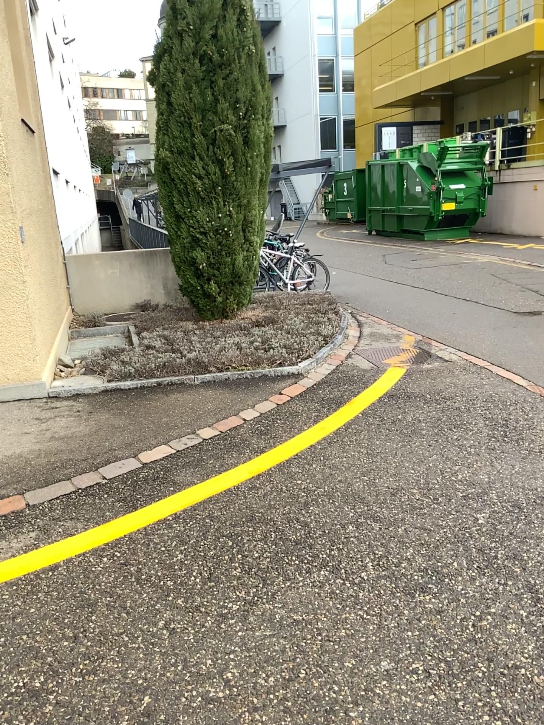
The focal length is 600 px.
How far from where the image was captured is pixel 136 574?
2.55 metres

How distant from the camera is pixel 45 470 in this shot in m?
3.55

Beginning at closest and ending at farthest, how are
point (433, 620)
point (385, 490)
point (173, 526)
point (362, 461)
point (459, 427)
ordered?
1. point (433, 620)
2. point (173, 526)
3. point (385, 490)
4. point (362, 461)
5. point (459, 427)

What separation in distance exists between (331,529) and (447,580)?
1.97 ft

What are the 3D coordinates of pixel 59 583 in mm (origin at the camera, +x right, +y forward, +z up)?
(-870, 2479, -943)

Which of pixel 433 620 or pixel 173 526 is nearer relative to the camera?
pixel 433 620

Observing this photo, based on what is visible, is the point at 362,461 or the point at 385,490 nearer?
the point at 385,490

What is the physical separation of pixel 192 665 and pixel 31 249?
354cm

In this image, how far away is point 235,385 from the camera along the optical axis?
4910mm

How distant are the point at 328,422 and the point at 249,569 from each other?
5.68 ft

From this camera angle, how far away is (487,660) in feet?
6.66

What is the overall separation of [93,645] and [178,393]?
2.74 m

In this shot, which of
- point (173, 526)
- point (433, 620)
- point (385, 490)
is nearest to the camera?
point (433, 620)

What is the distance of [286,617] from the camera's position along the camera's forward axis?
2256mm

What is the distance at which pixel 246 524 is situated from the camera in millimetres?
2934

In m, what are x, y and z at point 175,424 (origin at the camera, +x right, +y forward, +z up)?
(-0.66, 4.19, -0.49)

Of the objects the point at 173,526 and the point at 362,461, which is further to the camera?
the point at 362,461

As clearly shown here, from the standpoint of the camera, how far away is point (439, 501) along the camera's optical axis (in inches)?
121

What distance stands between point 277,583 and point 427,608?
60 cm

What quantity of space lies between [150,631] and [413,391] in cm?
304

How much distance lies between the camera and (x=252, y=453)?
374cm

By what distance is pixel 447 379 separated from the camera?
4.95 metres

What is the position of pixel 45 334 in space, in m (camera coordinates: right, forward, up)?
(-1.81, 4.84, 0.16)
